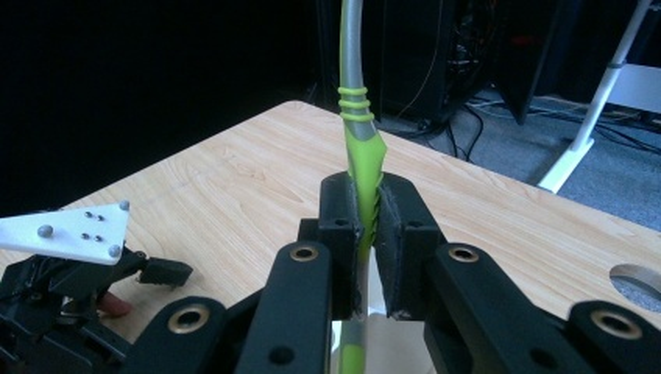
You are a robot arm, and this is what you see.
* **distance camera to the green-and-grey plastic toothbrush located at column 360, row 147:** 96 mm
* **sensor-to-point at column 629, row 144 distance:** 1397 mm
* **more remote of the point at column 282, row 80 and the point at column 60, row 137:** The point at column 282, row 80
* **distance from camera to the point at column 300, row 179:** 447 mm
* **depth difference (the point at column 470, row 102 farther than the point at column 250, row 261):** 1421 mm
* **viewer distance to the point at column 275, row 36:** 1251 mm
